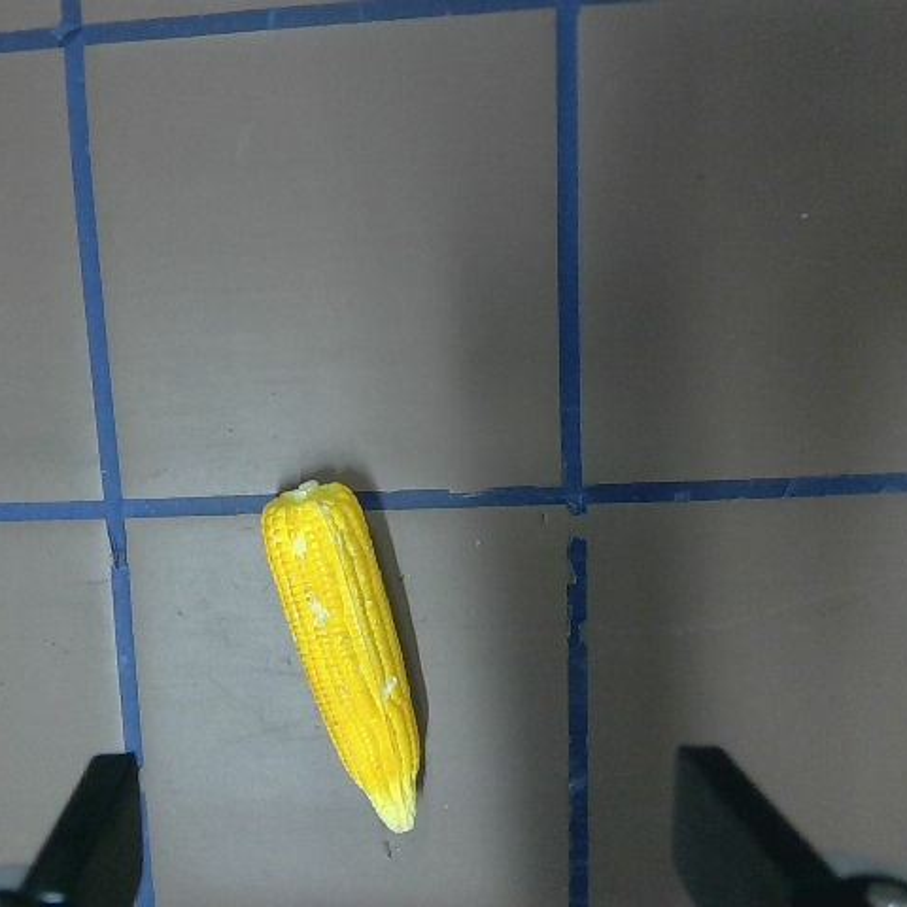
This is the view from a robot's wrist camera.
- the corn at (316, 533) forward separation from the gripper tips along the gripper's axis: 9.5 inches
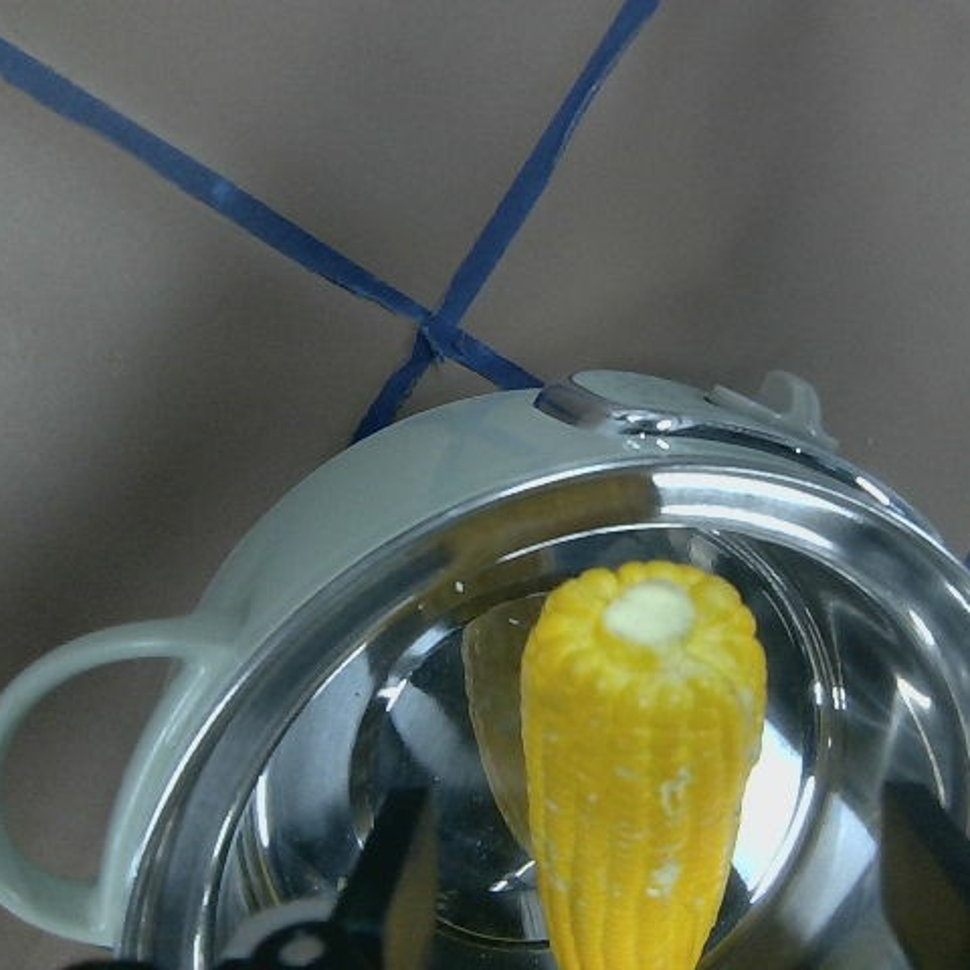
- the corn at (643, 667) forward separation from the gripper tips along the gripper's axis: 2.9 inches
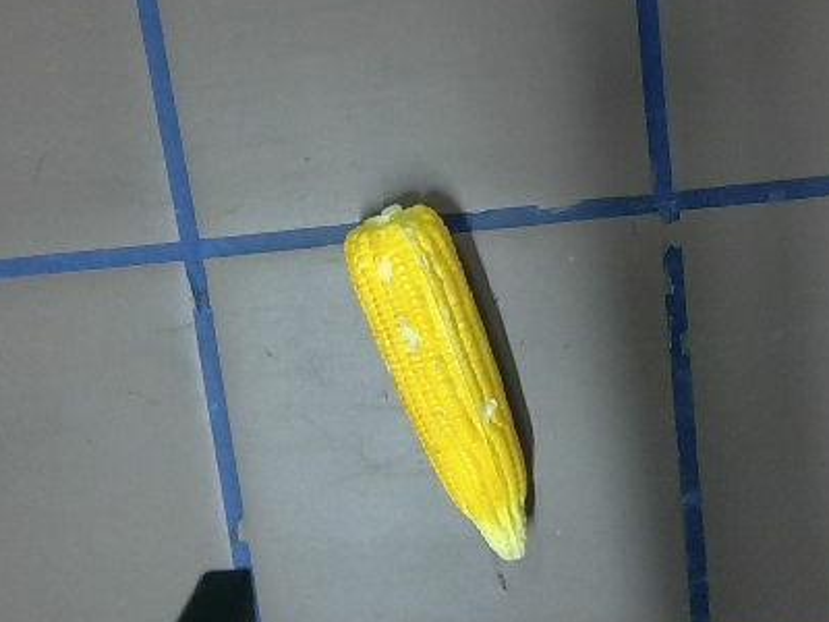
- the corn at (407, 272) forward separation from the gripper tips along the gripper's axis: 10.6 inches
